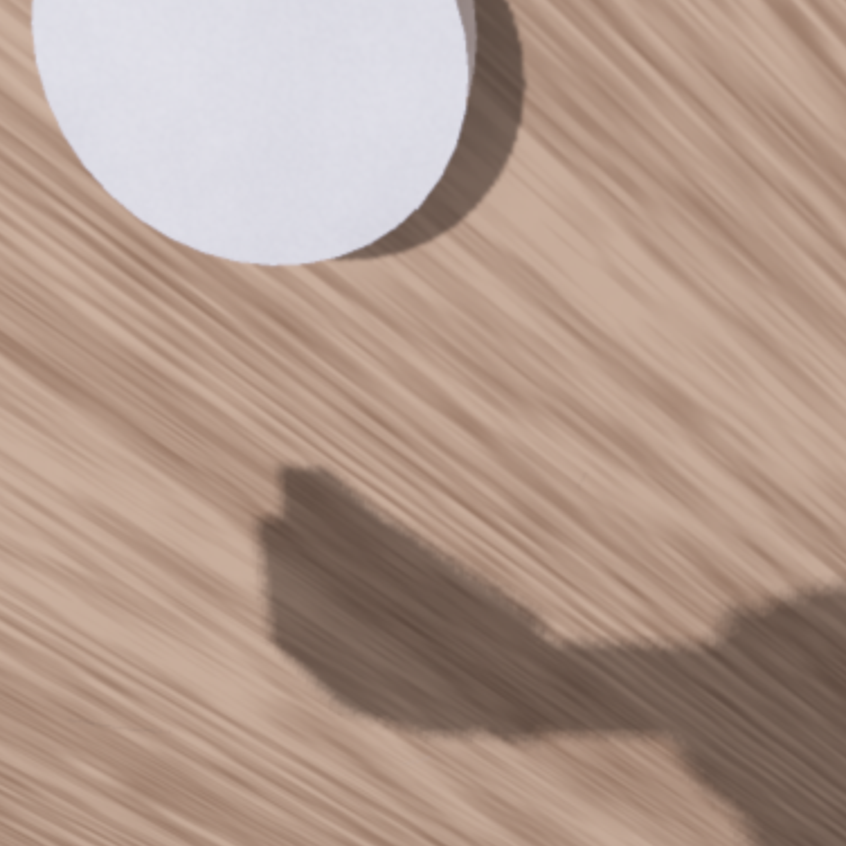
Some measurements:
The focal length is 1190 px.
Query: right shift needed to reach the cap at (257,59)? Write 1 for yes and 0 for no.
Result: 0
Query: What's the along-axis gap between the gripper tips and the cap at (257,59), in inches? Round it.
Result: ~2 in.
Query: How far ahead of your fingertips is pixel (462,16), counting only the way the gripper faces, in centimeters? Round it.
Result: ~6 cm.
